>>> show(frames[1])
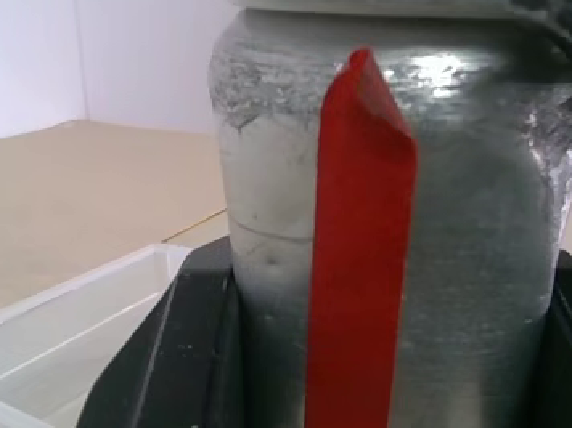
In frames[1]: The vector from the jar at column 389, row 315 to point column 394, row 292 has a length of 3 mm.
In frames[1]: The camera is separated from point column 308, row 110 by 61 mm.
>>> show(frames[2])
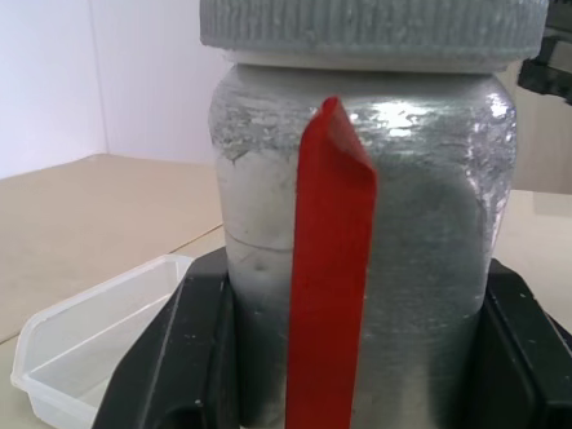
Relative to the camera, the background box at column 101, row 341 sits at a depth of 255 mm.
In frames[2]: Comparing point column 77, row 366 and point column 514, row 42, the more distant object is point column 77, row 366.
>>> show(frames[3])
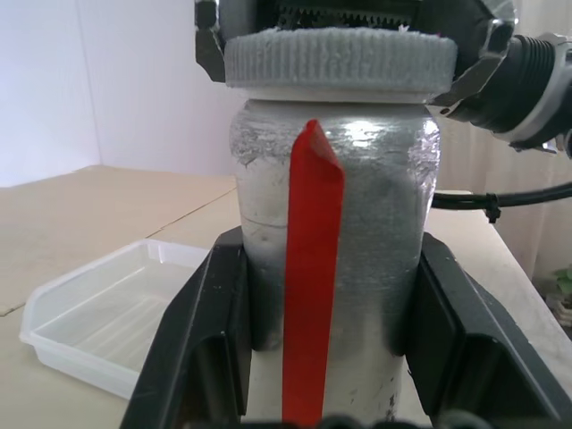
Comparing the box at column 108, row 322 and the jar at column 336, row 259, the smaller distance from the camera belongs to the jar.
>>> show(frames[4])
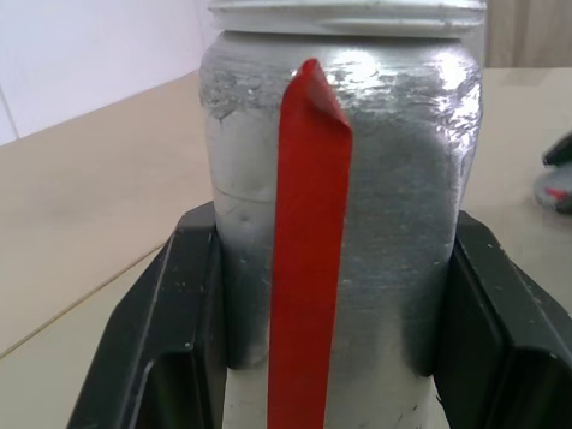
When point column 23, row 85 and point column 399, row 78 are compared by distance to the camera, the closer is point column 399, row 78.
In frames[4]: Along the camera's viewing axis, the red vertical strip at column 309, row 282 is 65 mm out.
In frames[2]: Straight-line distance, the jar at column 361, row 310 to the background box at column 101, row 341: 223 mm.
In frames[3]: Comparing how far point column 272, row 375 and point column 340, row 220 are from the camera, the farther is point column 272, row 375.
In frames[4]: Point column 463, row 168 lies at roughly 68 mm from the camera.
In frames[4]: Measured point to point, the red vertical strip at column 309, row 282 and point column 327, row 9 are 36 mm apart.
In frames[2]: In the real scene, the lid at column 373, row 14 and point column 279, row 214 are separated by 26 mm, point to point.
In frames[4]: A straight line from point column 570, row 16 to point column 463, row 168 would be 1220 mm long.
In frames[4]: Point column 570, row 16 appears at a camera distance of 1033 mm.
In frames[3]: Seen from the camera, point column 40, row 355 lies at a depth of 205 mm.
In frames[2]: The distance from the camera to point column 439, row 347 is 69 mm.
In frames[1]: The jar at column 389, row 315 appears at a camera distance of 64 mm.
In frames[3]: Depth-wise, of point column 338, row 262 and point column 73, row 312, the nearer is point column 338, row 262.
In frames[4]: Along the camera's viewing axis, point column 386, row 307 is 69 mm out.
